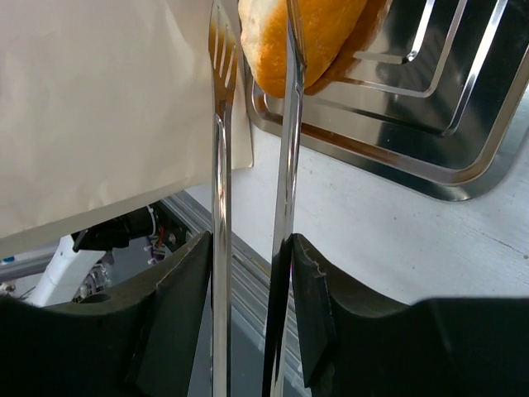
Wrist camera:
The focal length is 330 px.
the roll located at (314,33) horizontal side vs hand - Right
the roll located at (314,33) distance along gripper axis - 17.8 centimeters
